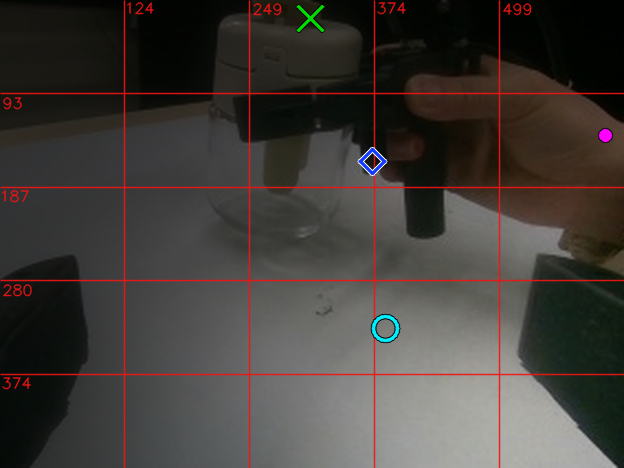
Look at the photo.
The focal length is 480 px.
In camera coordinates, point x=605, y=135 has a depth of 25.7 centimeters.
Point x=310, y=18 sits 25.0 centimeters from the camera.
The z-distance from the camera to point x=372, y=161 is 28.2 centimeters.
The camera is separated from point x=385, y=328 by 26.0 centimeters.
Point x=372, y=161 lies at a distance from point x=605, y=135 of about 11.4 centimeters.
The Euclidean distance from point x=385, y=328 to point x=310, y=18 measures 16.7 centimeters.
